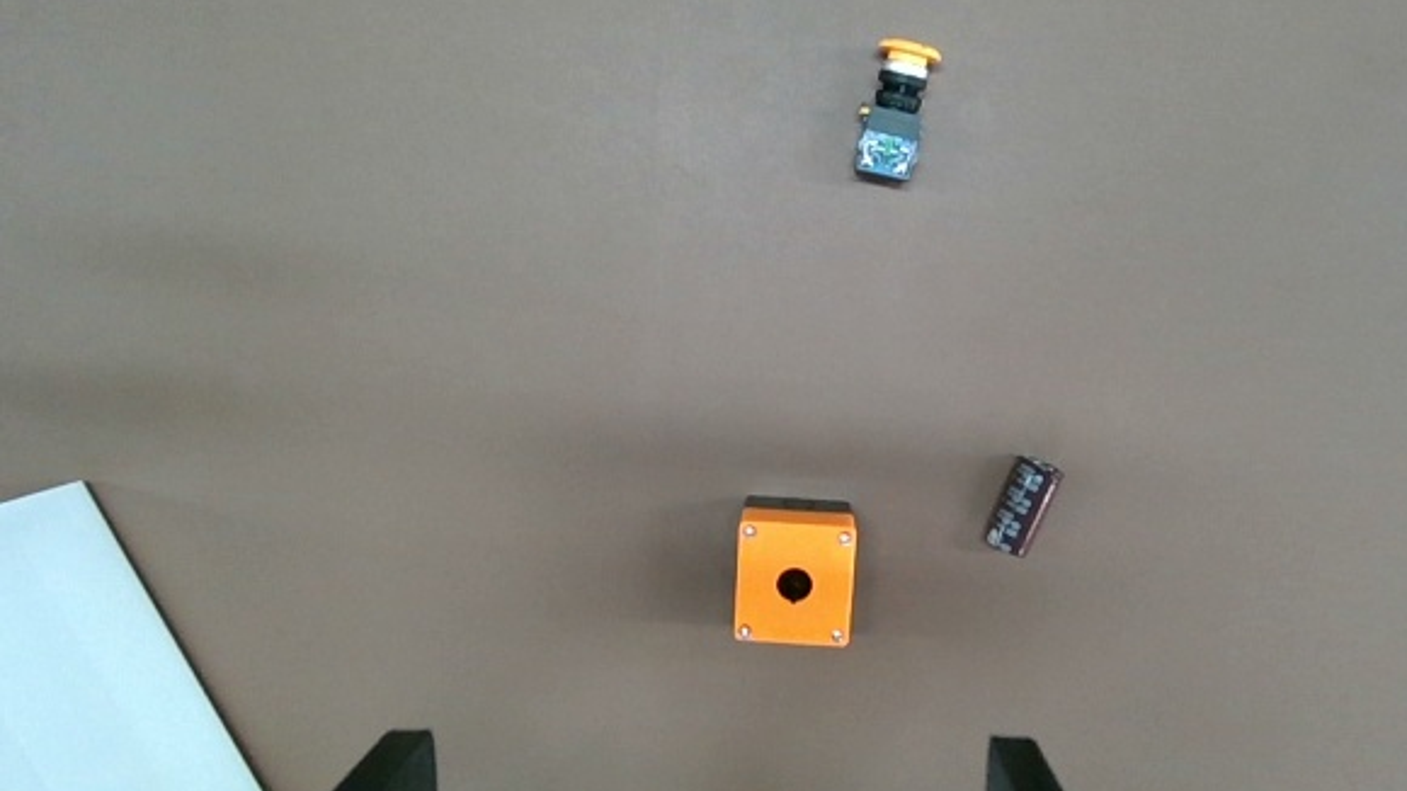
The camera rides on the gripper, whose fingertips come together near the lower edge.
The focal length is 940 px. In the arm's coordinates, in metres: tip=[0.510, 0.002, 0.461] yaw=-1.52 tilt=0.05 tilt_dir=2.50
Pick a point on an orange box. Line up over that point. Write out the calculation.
Orange box: at (794, 542)
Where the gripper would land: (779, 403)
Gap right in the picture ≈ 0.010 m
Gap up in the picture ≈ -0.077 m
Picture right, in the arm's axes = (cos(yaw), sin(yaw)) = (cos(-1.52), sin(-1.52)) = (0.051, -0.999)
Picture up, in the arm's axes = (-sin(yaw), cos(yaw)) = (0.999, 0.051)
Move = gap right · picture right + gap up · picture up = 0.010 · (0.051, -0.999) + (-0.077) · (0.999, 0.051) = (-0.076, -0.014) m
Goal = tip + move = (0.510, 0.002) + (-0.076, -0.014) = (0.434, -0.012) m
Length of the move = √((-0.076)² + (-0.014)²) = 0.077 m
Lined up already (within 0.02 m)? 0.077 ≥ 0.02, so no
